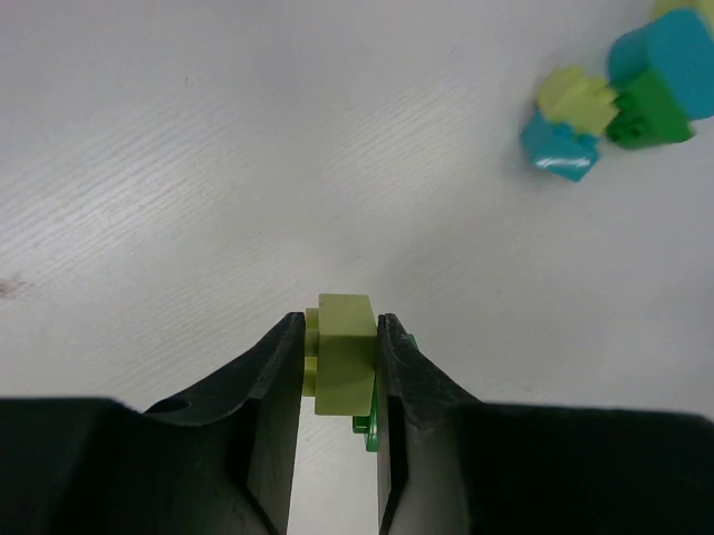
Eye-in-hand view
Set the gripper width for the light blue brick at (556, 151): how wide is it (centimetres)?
Probably around 2.5 cm.
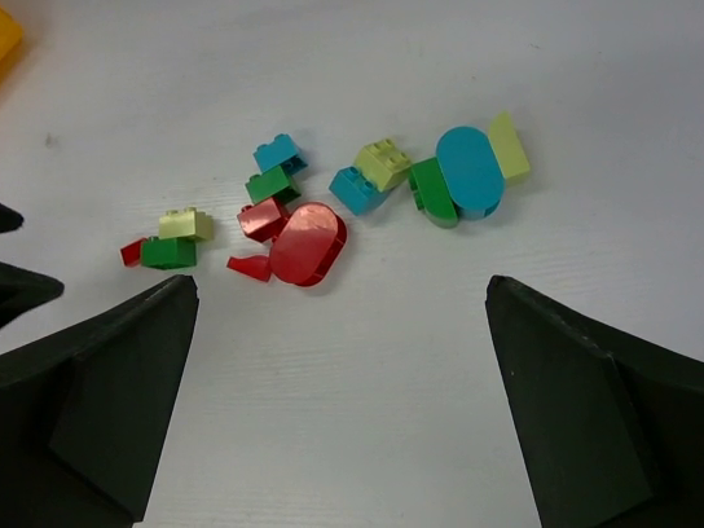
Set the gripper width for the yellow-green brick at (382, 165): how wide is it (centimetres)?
Probably around 3.6 cm.
